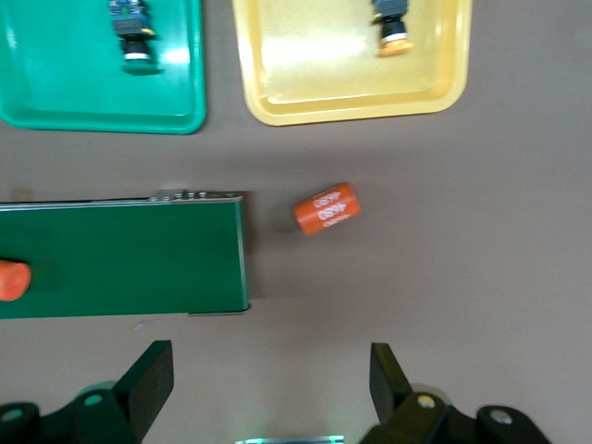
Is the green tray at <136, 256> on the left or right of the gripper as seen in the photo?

Left

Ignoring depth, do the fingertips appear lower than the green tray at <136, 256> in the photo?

Yes

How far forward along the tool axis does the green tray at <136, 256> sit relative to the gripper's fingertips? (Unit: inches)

11.1 inches

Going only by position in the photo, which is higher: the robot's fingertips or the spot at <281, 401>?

The robot's fingertips

